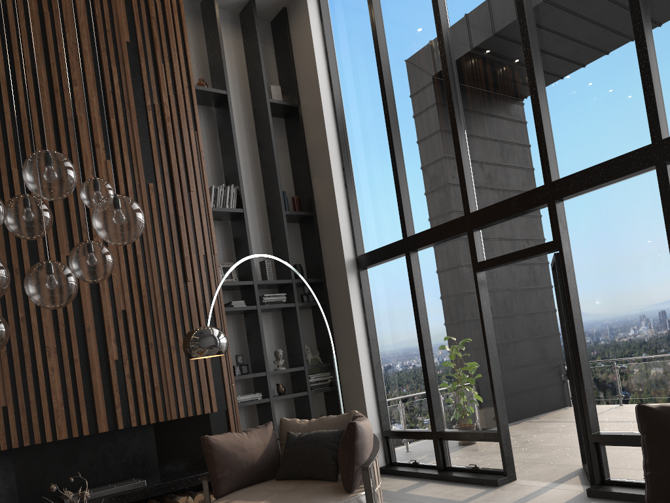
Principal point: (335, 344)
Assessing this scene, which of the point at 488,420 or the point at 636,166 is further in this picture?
the point at 488,420

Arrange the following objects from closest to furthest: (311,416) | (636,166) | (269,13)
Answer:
(636,166), (311,416), (269,13)

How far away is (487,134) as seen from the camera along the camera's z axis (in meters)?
5.21

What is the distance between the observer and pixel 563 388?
987 centimetres

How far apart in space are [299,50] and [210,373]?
4.11 meters

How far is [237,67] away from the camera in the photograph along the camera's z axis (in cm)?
696

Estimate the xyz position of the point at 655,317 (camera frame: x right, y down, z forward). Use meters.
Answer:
(2.35, -0.20, 4.19)

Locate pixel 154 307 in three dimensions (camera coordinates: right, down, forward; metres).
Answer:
(-1.75, -0.36, 5.53)

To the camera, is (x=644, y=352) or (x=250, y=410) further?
(x=250, y=410)

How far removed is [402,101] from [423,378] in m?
2.92

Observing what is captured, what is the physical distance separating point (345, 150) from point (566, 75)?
2.81 m

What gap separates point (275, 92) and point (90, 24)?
2220 millimetres

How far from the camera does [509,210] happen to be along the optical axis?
498 centimetres

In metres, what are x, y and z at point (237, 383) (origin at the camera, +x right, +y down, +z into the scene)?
(-1.10, 0.44, 6.50)

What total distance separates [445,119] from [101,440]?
15.0 ft

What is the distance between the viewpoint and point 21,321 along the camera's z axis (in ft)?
15.9

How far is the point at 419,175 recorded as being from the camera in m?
5.93

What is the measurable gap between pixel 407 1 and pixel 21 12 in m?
3.65

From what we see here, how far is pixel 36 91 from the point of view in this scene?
202 inches

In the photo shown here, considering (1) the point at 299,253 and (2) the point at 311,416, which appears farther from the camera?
(1) the point at 299,253

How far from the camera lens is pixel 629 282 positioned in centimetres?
432

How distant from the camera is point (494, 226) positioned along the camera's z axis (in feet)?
17.2

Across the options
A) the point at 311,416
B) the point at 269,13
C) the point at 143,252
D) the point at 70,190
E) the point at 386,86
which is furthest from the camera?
the point at 269,13
